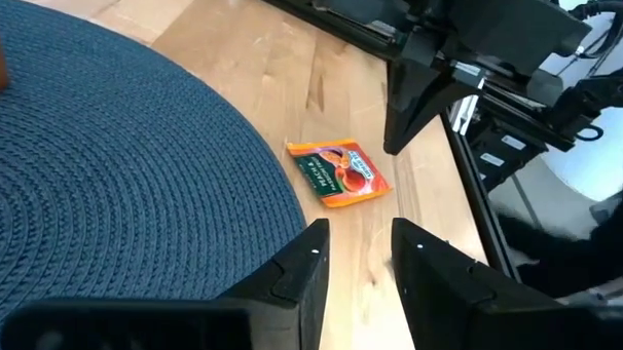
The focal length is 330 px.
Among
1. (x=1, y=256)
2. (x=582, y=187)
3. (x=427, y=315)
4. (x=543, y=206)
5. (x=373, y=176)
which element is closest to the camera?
(x=427, y=315)

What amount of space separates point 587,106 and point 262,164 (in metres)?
0.537

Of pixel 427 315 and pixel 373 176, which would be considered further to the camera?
pixel 373 176

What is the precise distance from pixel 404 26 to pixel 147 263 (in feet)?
0.695

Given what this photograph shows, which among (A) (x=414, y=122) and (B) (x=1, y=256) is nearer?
(B) (x=1, y=256)

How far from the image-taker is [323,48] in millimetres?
414

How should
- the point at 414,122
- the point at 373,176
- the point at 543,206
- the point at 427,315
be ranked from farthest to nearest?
the point at 543,206, the point at 373,176, the point at 414,122, the point at 427,315

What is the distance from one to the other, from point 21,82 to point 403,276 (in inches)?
9.44

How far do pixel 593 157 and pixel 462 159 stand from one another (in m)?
2.551

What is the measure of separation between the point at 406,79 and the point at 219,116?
0.140 m

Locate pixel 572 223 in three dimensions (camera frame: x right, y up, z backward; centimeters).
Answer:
(164.1, -30.4, -202.7)

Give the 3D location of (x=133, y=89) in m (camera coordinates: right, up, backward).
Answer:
(-0.123, 0.059, -0.233)

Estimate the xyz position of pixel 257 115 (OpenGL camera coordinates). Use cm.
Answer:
(-4.4, 4.9, -27.7)

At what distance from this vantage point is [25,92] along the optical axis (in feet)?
0.645

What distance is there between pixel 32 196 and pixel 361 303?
185 millimetres

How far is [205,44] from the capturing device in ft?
1.013

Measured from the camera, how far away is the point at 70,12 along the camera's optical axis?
0.258 m

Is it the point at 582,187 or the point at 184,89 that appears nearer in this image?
the point at 184,89

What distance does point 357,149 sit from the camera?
0.997ft

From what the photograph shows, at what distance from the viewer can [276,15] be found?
415mm

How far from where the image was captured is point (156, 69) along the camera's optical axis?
0.256 metres

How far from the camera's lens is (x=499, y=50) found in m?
0.170

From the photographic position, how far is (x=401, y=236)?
9.3 centimetres
